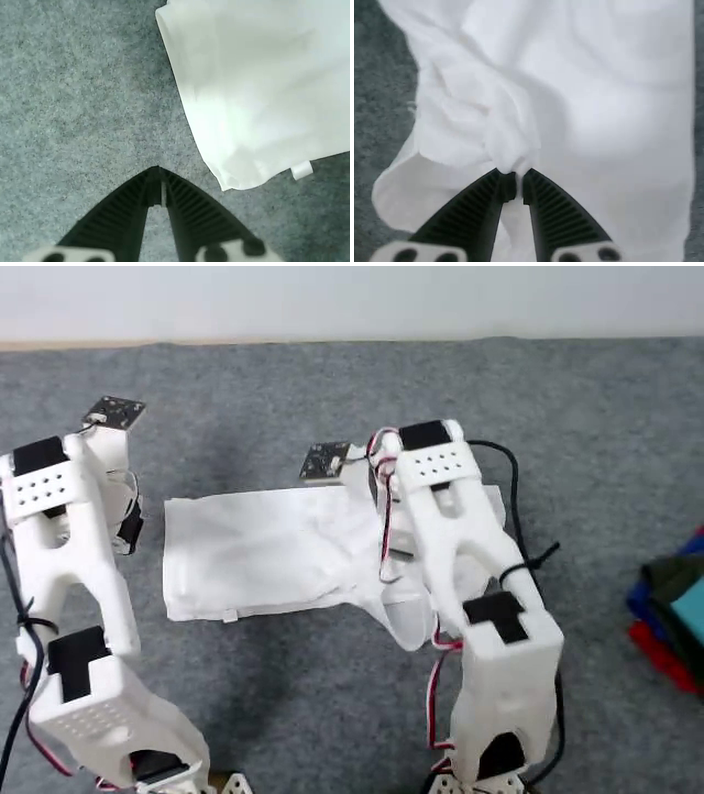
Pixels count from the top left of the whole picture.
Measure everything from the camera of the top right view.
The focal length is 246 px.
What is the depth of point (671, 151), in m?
0.14
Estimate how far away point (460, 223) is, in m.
0.09
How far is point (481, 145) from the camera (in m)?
0.14
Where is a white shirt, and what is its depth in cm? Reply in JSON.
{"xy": [600, 82], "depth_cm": 13.1}
